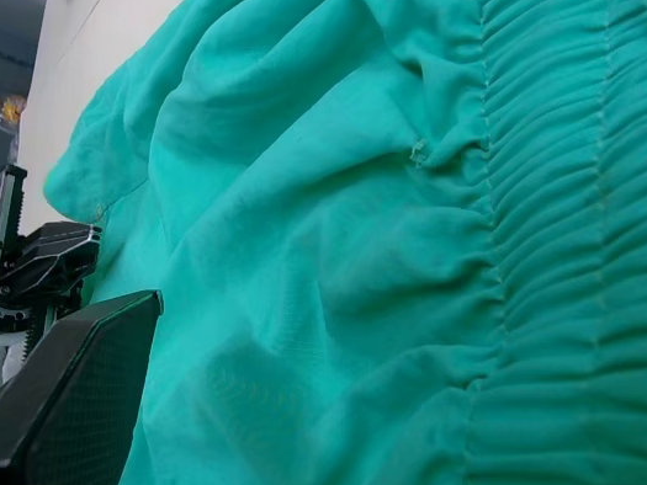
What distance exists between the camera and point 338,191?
119 millimetres

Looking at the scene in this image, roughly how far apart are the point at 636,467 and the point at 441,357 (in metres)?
0.034

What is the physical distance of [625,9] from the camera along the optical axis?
81 mm

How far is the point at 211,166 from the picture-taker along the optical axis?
19.2cm

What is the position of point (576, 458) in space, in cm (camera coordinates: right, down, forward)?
(4.2, 3.6, 8.1)

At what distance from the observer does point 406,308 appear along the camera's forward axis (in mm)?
94

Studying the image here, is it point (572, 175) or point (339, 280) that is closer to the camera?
point (572, 175)

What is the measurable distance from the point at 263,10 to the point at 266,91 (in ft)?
0.105

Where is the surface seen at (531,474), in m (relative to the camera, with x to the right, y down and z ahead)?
(0.035, 0.039, 0.081)

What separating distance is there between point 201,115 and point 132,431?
12.6 centimetres

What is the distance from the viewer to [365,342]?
0.343ft

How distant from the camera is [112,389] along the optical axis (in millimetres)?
75

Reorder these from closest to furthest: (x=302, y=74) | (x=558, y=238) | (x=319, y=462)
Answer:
(x=558, y=238) < (x=319, y=462) < (x=302, y=74)

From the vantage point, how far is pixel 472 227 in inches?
3.41

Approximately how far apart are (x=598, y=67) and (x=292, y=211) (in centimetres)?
7.7

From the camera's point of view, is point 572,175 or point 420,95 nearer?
point 572,175

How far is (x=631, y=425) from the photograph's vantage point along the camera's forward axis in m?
0.078

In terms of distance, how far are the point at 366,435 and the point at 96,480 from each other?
0.166ft

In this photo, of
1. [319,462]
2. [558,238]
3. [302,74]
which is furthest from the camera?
[302,74]

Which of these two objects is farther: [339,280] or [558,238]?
[339,280]

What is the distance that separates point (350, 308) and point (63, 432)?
6.2 cm

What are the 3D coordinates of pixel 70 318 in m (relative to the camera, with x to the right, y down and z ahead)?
(-0.042, 0.013, 0.077)

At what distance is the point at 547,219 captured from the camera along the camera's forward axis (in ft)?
0.253
